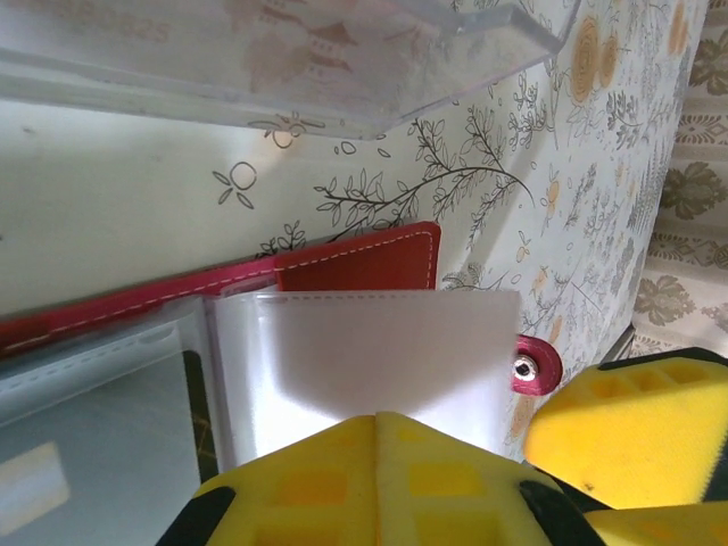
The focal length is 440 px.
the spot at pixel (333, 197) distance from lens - 11.0 centimetres
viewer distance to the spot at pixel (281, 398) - 9.5 centimetres
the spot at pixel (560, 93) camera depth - 20.5 centimetres
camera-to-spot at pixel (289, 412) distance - 9.6 centimetres
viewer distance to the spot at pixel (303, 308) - 9.4 centimetres
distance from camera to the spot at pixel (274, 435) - 9.6 centimetres
